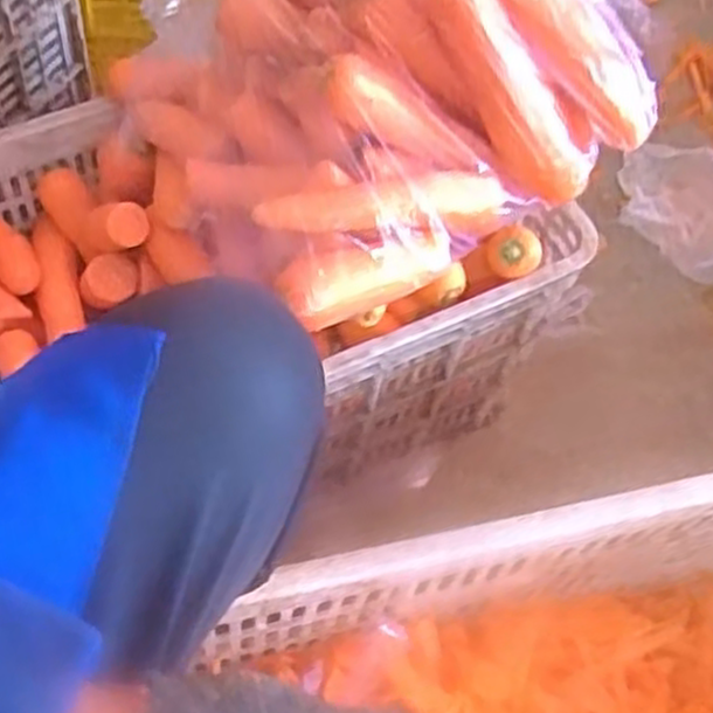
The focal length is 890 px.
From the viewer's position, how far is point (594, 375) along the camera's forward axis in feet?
3.52

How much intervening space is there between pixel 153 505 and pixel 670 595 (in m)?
0.59

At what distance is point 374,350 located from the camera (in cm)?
70.3

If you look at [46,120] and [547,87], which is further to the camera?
[46,120]

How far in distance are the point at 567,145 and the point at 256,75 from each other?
0.824 ft

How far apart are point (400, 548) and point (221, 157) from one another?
0.36 meters

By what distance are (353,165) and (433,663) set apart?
1.243 feet

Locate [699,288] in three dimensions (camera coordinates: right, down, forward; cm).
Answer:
(41.1, -7.8, 114.8)

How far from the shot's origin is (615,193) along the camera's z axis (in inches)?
47.79

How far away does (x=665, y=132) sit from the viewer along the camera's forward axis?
4.173 ft

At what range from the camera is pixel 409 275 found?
2.254ft

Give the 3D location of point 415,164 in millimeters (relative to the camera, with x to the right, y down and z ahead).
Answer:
(42, -142, 691)

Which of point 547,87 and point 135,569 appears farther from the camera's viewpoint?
point 547,87

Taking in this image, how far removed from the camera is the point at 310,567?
1.795ft

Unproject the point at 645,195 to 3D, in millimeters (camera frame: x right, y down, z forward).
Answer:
(351, -193, 1168)

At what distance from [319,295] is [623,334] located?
0.55m

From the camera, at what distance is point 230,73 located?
746 millimetres

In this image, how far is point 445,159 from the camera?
2.246 feet

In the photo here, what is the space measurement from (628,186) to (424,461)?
1.691ft

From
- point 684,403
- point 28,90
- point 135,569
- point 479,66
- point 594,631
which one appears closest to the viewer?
point 135,569

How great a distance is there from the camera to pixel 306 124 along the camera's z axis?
2.270 feet

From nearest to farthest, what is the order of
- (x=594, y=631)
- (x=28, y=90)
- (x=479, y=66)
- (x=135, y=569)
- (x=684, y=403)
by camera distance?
(x=135, y=569) → (x=479, y=66) → (x=594, y=631) → (x=28, y=90) → (x=684, y=403)

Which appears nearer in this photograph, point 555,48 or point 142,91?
point 555,48
